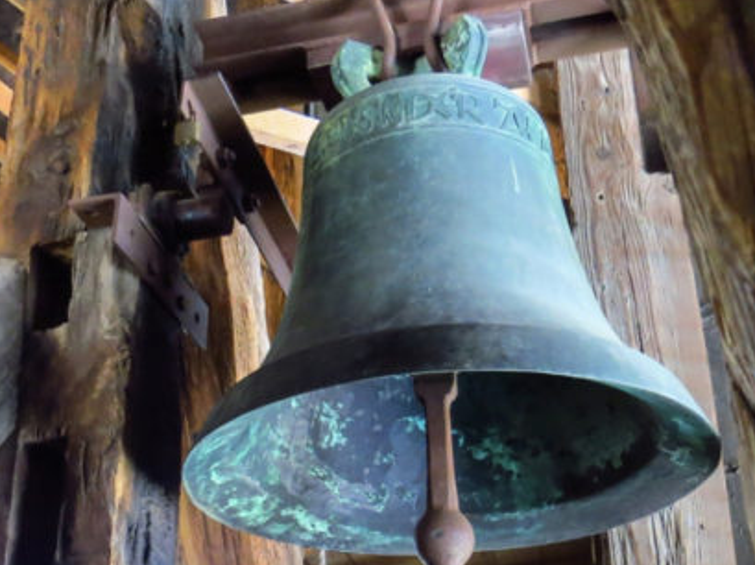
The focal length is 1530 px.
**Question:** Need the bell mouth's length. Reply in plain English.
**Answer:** Somewhere around 0.81 m.

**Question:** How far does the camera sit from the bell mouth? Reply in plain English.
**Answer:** I'd estimate 2.42 m.

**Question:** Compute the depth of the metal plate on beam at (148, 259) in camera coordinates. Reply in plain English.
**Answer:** Estimated at 2.37 m.

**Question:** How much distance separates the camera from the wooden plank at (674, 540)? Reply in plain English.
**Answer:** The depth is 2.66 m.

